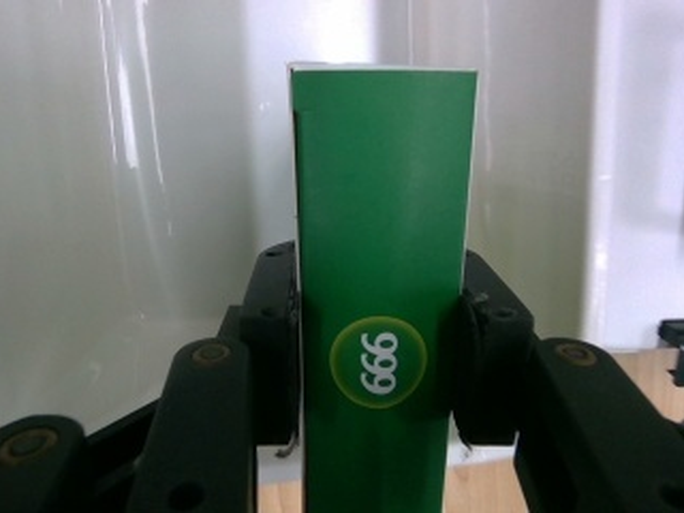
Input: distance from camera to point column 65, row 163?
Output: 21.4 cm
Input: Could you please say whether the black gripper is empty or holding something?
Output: The gripper is holding an item between its jaws.
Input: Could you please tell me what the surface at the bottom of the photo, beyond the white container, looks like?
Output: It looks like a light brown surface with a wood-like finish.
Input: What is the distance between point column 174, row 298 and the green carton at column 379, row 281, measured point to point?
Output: 18.1 cm
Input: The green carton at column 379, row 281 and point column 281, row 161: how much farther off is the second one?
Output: 15.1 cm
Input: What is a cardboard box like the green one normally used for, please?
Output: A box like this is normally used to package and protect a product.
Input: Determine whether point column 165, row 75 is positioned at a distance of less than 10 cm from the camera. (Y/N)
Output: N
